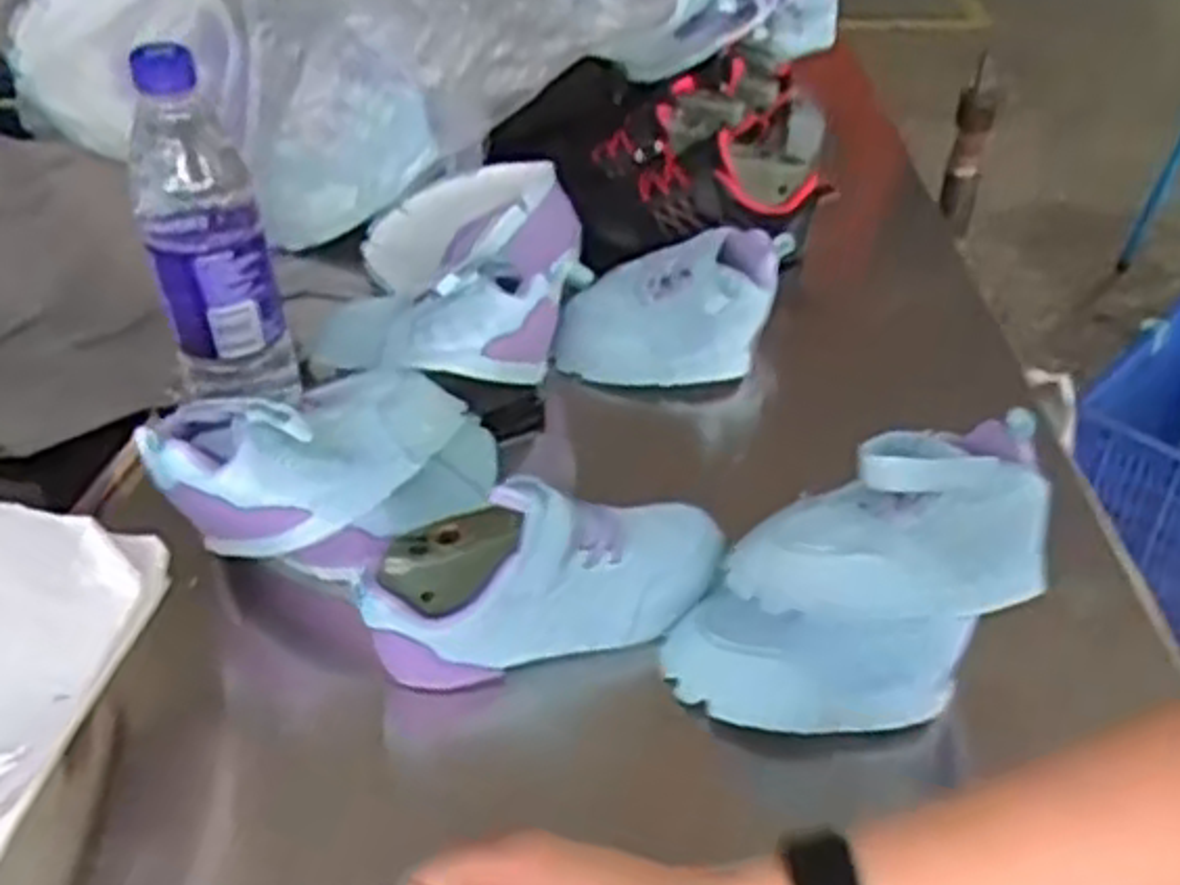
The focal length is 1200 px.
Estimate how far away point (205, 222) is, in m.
0.64
